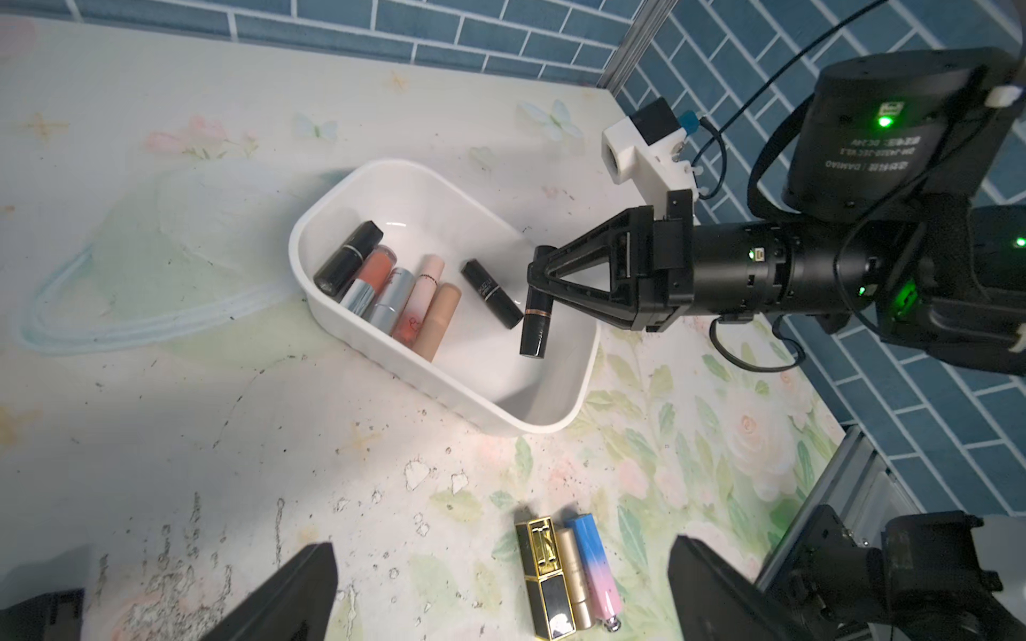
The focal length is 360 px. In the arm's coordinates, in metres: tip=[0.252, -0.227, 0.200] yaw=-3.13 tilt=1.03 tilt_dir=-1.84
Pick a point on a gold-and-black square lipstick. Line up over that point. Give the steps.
Gold-and-black square lipstick: at (536, 532)
Where the gripper would land: (384, 551)
Gap right in the image ≈ 0.110 m
Gap up in the image ≈ 0.011 m
Image right, in the arm's axes = (cos(yaw), sin(yaw)) = (cos(-3.13), sin(-3.13)) = (-1.000, -0.012)
Image up, in the arm's axes = (-sin(yaw), cos(yaw)) = (0.012, -1.000)
Move = gap right × image right + gap up × image up = 0.110 × (-1.000, -0.012) + 0.011 × (0.012, -1.000) = (-0.110, -0.012) m
New position = tip + move = (0.252, -0.227) + (-0.110, -0.012) = (0.142, -0.239) m
Distance to move = √((-0.110)² + (-0.012)²) = 0.111 m
Already lined up (within 0.02 m)? 0.111 ≥ 0.02, so no
